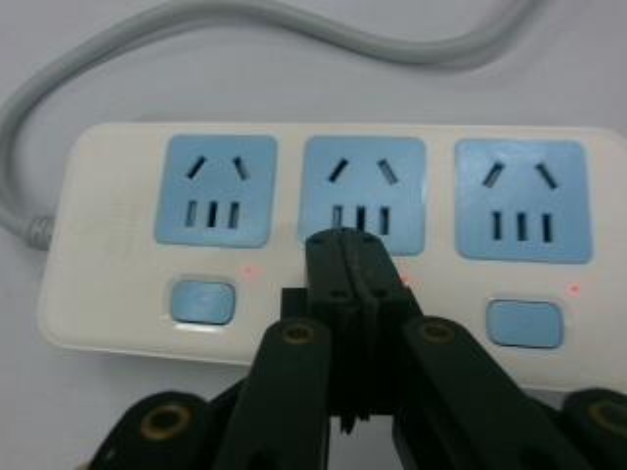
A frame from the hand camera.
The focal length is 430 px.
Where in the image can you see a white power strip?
(x=351, y=167)

